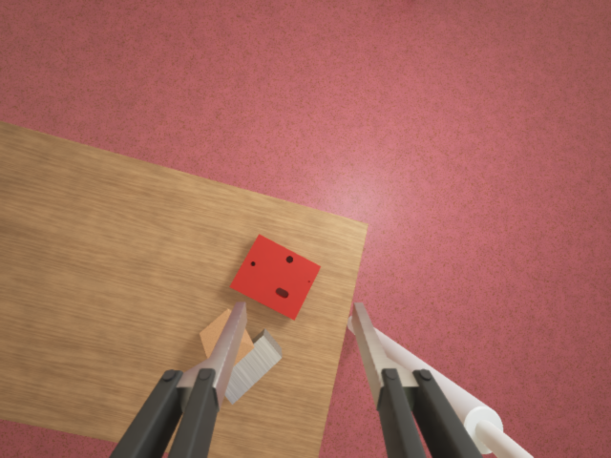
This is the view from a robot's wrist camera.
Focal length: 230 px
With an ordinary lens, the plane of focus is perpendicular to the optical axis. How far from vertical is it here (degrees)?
Roughly 80°.
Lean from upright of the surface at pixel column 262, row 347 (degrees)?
Roughly 90°.
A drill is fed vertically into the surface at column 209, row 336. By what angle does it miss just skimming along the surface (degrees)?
Roughly 49°.
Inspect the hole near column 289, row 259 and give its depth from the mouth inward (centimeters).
Roughly 2 cm.
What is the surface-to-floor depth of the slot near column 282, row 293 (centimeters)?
Roughly 2 cm.
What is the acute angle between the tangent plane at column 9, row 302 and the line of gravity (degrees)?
Roughly 90°.
